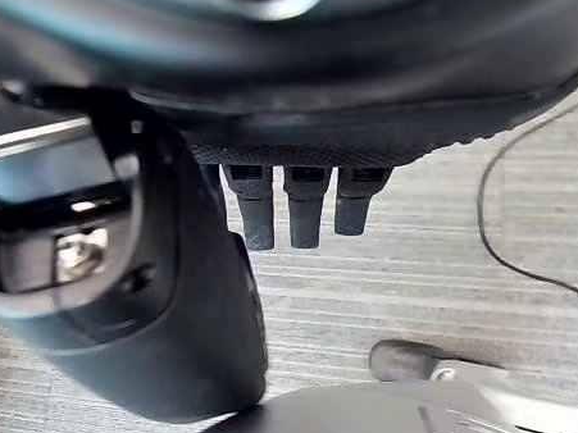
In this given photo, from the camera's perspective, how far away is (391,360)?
1.783ft

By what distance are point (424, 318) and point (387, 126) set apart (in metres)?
0.59

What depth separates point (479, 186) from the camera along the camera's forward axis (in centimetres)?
61.1

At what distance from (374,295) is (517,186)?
283 millimetres

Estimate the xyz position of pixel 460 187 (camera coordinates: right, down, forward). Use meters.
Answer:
(0.277, -0.047, 0.616)

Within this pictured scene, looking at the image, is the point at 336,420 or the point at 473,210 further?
the point at 473,210

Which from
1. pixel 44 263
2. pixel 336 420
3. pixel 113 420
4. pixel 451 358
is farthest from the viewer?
pixel 113 420

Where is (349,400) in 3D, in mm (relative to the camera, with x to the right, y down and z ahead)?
(17, 50, 107)

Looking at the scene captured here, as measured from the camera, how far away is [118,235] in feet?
0.17

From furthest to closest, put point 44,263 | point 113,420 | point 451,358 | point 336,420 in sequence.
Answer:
point 113,420, point 451,358, point 336,420, point 44,263

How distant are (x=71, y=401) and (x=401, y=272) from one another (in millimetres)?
605

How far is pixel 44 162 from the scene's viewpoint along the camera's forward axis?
0.170 feet

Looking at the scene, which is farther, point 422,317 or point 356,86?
point 422,317

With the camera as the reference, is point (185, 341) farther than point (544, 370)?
No

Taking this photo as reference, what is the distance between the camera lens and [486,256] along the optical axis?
0.60 metres

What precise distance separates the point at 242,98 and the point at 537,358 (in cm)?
67.2

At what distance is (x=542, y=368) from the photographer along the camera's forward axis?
1.854 ft

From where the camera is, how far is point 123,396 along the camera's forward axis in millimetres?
68

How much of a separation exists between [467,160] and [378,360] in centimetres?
34.4

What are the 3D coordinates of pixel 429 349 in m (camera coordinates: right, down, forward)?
(0.199, 0.187, 0.545)

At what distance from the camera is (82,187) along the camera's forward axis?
5.4 centimetres

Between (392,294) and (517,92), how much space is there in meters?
0.58

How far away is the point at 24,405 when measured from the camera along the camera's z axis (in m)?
0.70
